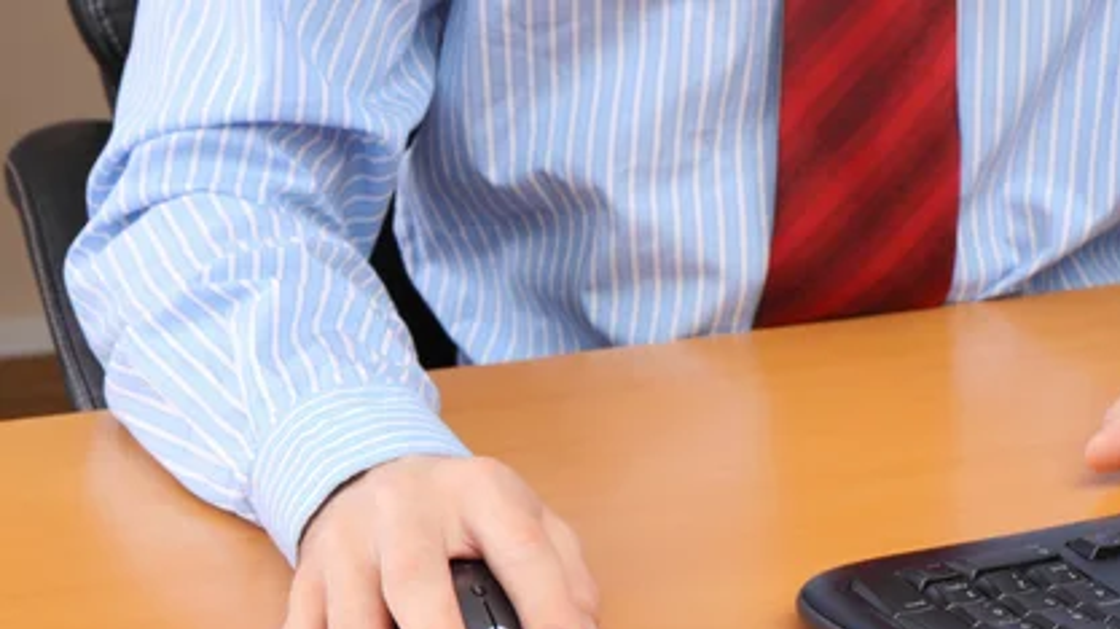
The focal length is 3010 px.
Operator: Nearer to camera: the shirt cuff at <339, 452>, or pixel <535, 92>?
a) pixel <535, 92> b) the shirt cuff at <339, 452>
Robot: b) the shirt cuff at <339, 452>
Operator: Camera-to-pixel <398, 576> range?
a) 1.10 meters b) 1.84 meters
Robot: a) 1.10 meters
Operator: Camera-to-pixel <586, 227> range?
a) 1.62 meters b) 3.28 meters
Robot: a) 1.62 meters
